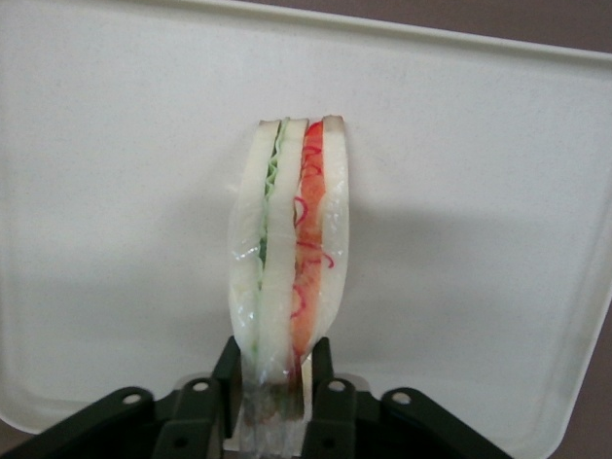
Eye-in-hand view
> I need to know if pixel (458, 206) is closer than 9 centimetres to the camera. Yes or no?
No
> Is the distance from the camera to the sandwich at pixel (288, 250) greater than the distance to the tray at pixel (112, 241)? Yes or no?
No
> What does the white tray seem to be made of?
It seems to be made of plastic.
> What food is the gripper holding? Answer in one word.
Sandwich
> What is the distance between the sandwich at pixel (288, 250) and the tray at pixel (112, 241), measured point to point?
13.0 centimetres
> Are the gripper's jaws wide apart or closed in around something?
The jaws are closed in around an item between them.
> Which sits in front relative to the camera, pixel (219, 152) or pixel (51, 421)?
Pixel (219, 152)
